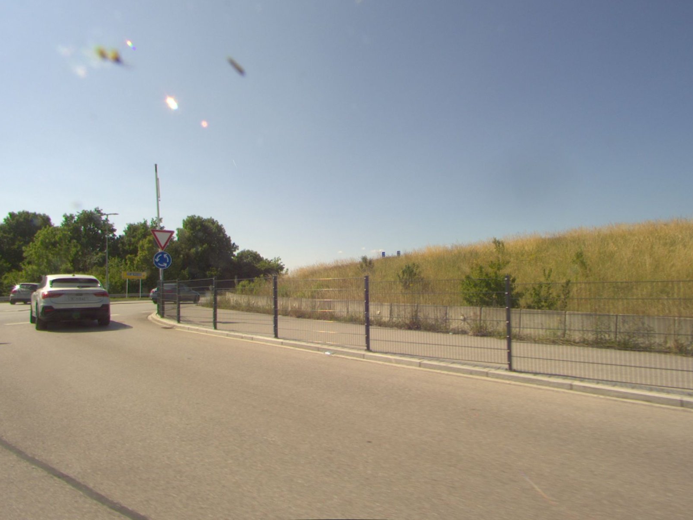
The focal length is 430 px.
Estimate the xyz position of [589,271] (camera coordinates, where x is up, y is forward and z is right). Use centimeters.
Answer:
(-41, 1508, 853)

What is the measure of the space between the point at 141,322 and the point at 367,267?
517 inches

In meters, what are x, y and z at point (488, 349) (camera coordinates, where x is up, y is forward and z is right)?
(-1.79, 8.81, 2.93)

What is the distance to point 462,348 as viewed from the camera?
8.93 meters

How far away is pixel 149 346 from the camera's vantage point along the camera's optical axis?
8642 mm

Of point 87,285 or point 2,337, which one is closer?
point 2,337

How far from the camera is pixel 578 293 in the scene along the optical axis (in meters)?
13.9

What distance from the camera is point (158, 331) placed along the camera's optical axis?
11179 mm

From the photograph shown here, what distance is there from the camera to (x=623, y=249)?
16563mm

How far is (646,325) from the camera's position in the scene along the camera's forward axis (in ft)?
29.7

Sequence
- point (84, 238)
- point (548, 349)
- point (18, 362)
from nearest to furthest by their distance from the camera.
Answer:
point (18, 362) < point (548, 349) < point (84, 238)

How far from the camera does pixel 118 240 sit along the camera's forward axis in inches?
2698

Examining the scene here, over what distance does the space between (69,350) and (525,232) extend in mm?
23776

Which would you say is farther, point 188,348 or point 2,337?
point 2,337

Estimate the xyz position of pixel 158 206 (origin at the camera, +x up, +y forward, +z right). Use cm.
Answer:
(204, 1701, -757)

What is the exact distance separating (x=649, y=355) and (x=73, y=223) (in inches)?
3061

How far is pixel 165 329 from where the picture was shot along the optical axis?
11.5 meters

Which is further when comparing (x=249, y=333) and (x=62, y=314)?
(x=62, y=314)

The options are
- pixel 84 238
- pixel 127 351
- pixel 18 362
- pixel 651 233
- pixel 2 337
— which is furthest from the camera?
pixel 84 238

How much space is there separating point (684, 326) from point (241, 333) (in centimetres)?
940

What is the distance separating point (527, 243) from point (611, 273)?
6572mm

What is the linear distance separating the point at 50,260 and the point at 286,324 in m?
47.9

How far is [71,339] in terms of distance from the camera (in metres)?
9.74
